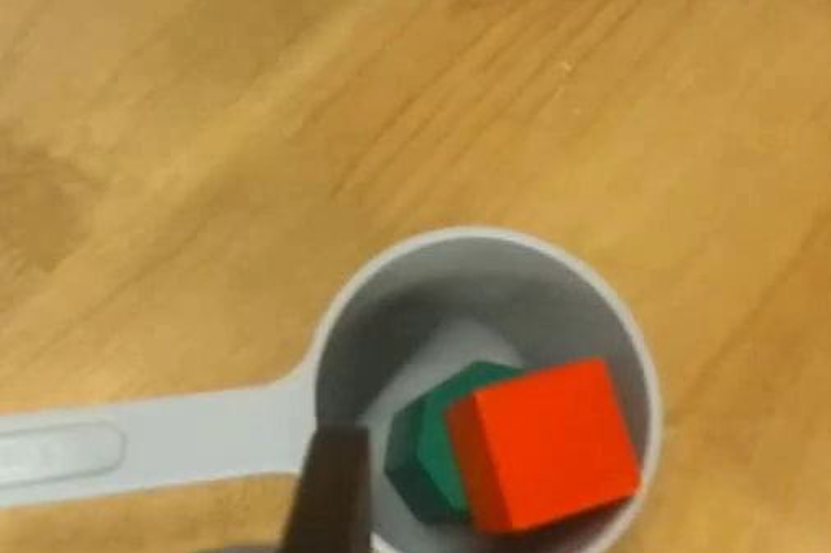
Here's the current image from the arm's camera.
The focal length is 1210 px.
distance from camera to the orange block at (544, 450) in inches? 10.6
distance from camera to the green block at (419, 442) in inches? 11.4
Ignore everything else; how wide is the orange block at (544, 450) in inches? 1.6
